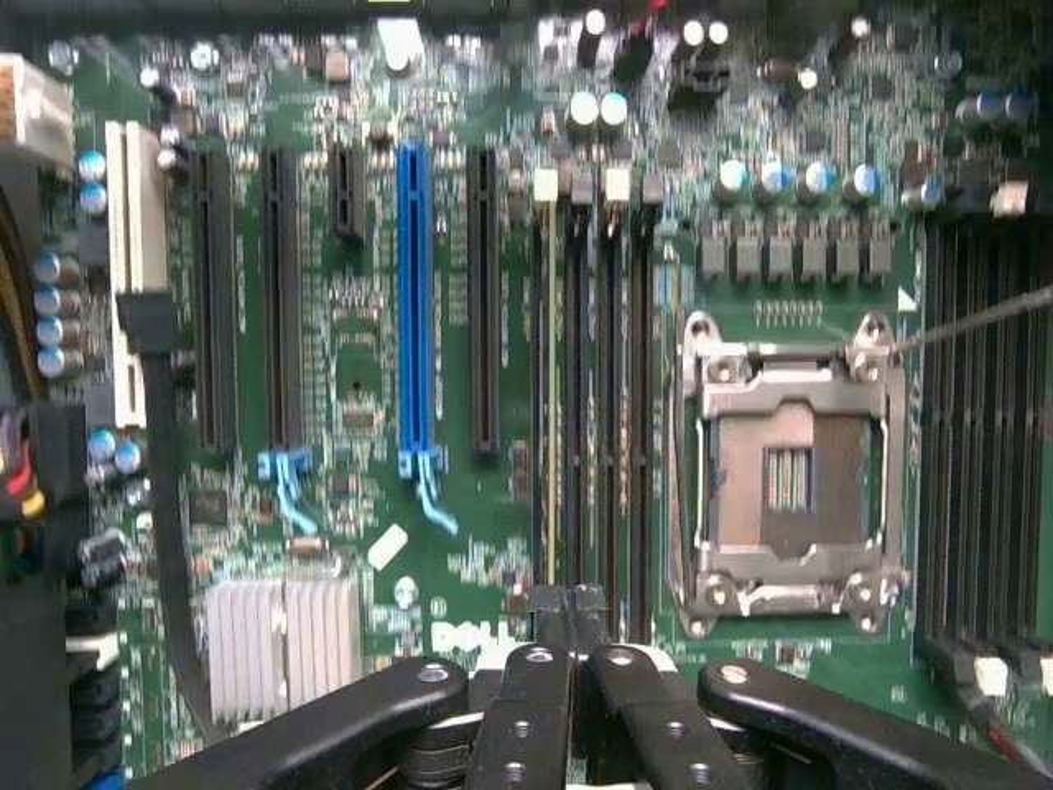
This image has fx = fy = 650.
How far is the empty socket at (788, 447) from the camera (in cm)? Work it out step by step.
Actual size ≈ 8.4 cm
Endpoints: (788, 344), (788, 613)
Size in pixels = 613 − 344 = 269 px
Distance = focal length × actual size / size in pixels = 650 × 8.4 / 269 = 20.3 cm
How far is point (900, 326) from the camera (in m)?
0.205
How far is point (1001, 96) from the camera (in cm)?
20.1
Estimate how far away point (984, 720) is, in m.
0.190
